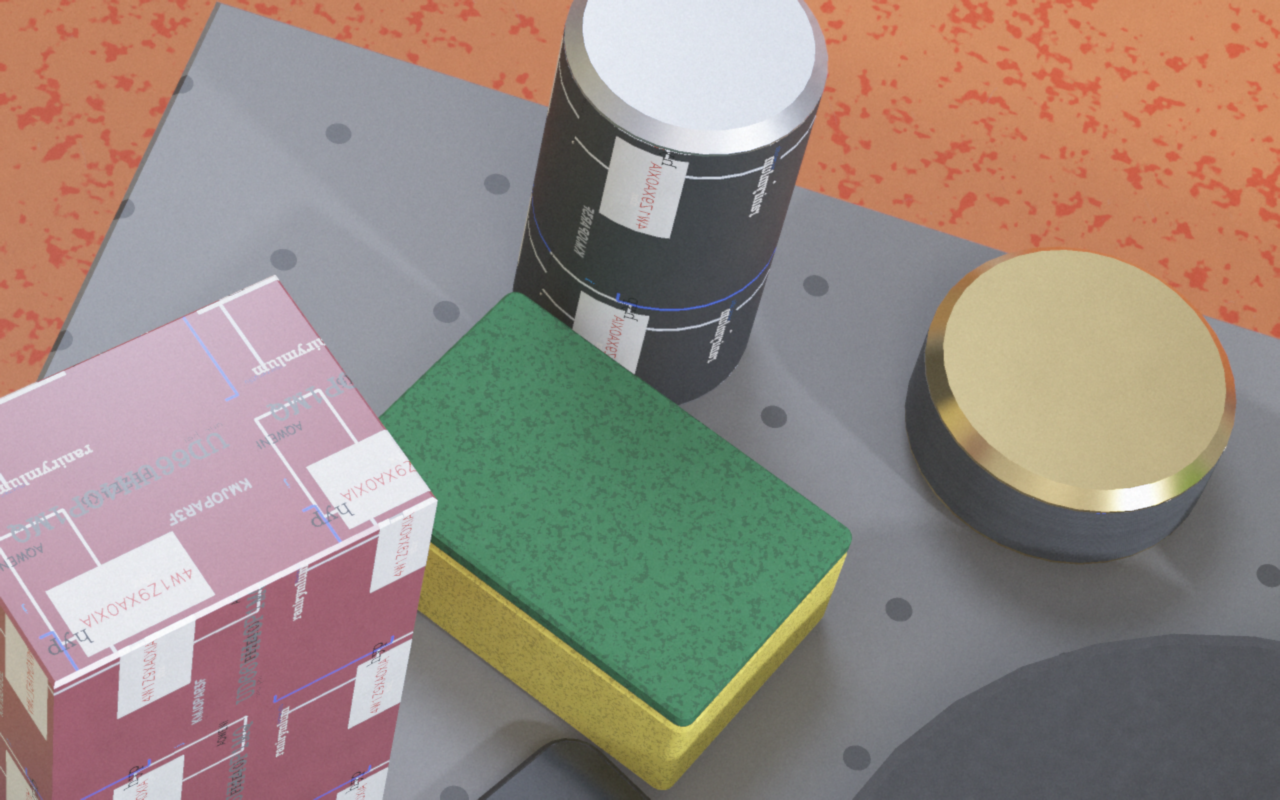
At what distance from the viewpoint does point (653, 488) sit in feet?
2.940

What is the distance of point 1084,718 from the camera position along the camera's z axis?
2.919 feet

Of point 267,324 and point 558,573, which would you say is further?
point 558,573

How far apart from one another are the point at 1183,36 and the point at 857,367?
948 millimetres

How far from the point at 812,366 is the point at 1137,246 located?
0.848m

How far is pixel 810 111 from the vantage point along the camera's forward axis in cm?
87.1

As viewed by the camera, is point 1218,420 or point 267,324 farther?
point 1218,420

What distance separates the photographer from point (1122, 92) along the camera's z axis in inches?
72.82

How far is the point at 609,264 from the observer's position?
90.2cm

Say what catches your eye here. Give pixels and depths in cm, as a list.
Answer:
- can [670, 178]: 86.7 cm

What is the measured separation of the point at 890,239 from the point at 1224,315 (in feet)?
2.647

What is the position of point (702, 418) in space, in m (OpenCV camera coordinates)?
(0.017, 0.005, 0.959)

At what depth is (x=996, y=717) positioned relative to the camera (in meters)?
0.875

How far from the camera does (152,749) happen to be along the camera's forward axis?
760mm

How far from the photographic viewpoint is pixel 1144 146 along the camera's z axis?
1.831 meters

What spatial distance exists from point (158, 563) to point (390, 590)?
2.39 inches

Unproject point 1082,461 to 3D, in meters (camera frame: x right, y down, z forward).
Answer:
(0.116, 0.016, 0.927)

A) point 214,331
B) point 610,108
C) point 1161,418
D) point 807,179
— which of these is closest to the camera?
point 214,331
